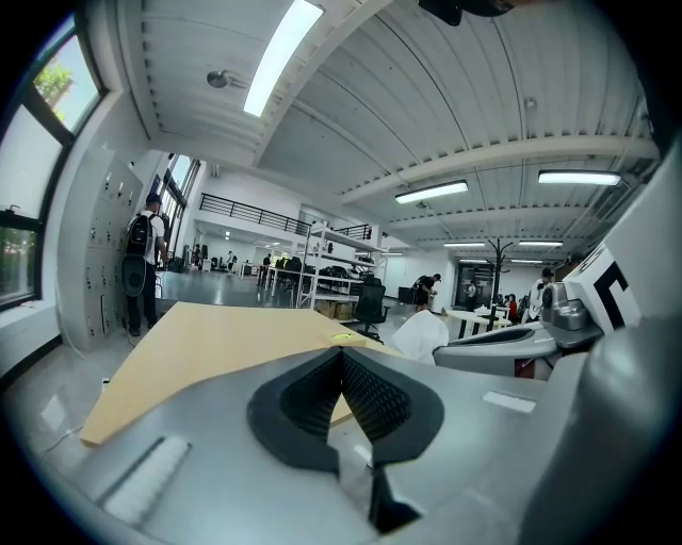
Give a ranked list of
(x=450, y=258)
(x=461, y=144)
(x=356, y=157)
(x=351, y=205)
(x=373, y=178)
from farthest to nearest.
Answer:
(x=450, y=258) → (x=351, y=205) → (x=373, y=178) → (x=356, y=157) → (x=461, y=144)

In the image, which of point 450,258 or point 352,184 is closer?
point 352,184

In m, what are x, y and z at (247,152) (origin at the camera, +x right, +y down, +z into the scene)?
(-1.551, -1.964, 2.087)

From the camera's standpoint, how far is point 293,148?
2.052m

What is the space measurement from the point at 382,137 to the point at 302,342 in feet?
7.797

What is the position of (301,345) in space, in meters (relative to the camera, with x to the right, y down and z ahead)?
(-0.175, 0.324, 0.650)

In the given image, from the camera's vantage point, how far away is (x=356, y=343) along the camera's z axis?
595mm

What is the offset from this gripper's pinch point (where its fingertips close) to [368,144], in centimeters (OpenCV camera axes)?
(35.4, -177.9, 173.0)

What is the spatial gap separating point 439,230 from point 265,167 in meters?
4.720

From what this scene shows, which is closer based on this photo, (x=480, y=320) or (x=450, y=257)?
(x=480, y=320)

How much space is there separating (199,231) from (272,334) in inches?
238.37

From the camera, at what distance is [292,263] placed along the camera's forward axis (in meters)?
4.953

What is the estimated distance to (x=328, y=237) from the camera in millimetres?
3331

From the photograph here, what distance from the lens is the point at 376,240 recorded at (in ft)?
14.201

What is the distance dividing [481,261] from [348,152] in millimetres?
5819

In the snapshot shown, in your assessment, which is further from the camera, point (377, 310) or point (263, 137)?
point (377, 310)

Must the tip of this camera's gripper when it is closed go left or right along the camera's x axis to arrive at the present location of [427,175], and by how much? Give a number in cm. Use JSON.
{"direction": "right", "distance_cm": 126.3}

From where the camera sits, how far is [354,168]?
2.439 meters

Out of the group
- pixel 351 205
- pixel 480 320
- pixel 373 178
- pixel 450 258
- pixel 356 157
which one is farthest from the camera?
pixel 450 258

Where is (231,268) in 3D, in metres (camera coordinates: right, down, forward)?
(-3.779, -0.073, 4.926)

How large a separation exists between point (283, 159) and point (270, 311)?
100.66 inches

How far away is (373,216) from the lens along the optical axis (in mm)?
4213

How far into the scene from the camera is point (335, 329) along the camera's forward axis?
95.0 centimetres

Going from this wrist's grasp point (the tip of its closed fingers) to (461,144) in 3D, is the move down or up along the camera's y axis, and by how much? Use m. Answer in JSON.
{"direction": "up", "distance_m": 1.637}

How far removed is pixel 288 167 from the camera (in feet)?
8.369

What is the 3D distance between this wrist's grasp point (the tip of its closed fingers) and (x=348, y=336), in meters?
0.526

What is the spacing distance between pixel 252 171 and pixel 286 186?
693mm
